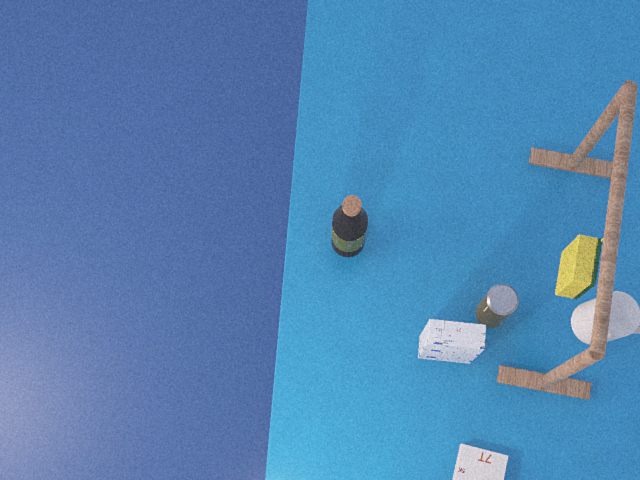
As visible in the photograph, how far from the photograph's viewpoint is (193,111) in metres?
2.556

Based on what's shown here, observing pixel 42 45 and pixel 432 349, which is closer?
pixel 432 349

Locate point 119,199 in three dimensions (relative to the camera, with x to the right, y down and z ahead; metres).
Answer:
(-0.489, -0.099, 2.498)

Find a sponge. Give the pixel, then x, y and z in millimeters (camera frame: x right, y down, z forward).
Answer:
[578,267], at (385, 41, 1525)

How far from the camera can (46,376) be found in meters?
2.387

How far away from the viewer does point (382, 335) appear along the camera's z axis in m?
1.799

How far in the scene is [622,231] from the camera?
1.848 metres

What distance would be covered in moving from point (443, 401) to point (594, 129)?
0.526 metres

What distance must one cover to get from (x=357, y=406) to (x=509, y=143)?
22.03 inches

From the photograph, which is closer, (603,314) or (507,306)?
(603,314)

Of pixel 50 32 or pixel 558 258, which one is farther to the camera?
pixel 50 32

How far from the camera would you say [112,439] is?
2.351m

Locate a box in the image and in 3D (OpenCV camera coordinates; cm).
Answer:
(451, 341), at (20.9, 16.1, 162.7)

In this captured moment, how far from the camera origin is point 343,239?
1721 millimetres

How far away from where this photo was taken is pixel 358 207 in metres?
1.618

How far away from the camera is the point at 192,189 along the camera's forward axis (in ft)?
8.217

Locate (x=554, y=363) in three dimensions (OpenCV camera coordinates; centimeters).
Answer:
(40.9, 21.6, 178.7)

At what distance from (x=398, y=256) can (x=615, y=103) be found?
471 mm

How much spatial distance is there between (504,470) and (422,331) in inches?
10.55
